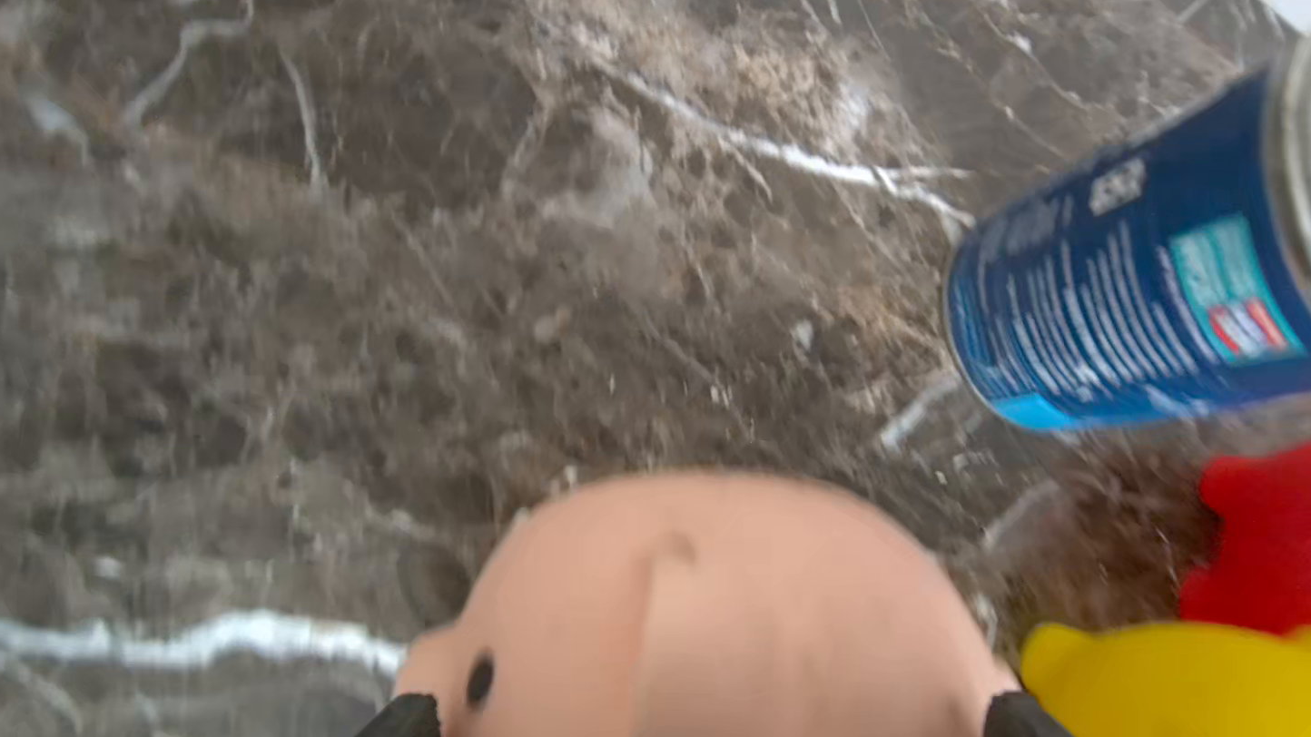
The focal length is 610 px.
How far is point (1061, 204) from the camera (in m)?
0.18
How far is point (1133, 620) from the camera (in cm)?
23.8
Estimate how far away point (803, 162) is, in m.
0.22
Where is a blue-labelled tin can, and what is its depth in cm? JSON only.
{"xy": [1299, 241], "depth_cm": 12.6}
